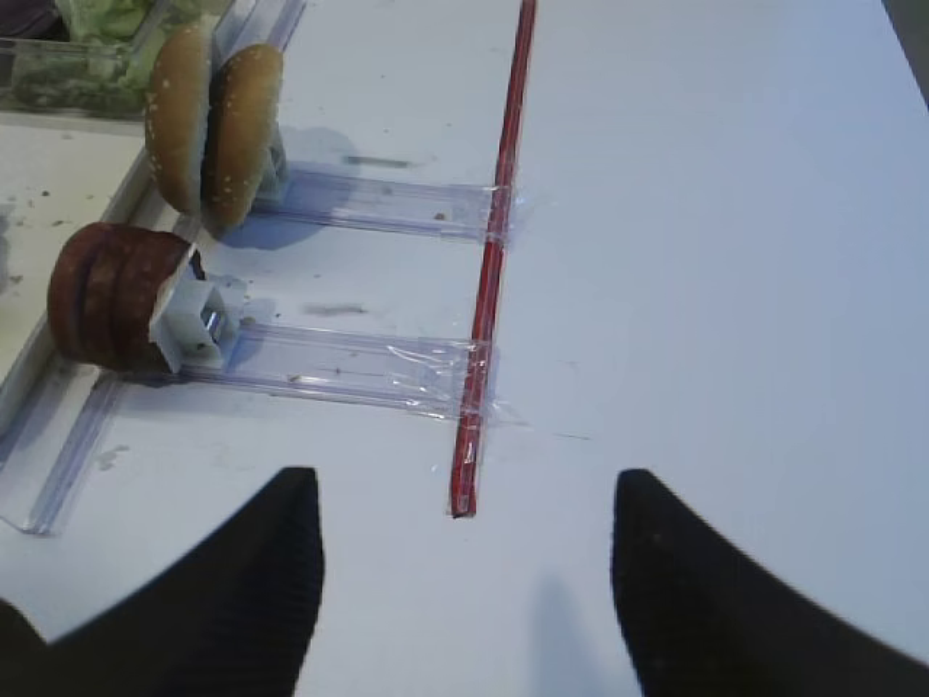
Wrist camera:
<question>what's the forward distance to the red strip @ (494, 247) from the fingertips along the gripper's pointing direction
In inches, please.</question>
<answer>10.8 in</answer>
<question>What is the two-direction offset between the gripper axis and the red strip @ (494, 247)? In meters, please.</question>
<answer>0.016 m right, 0.027 m down</answer>
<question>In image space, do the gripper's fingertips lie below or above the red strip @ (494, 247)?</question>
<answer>below</answer>
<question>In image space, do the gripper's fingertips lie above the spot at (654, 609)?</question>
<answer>yes</answer>
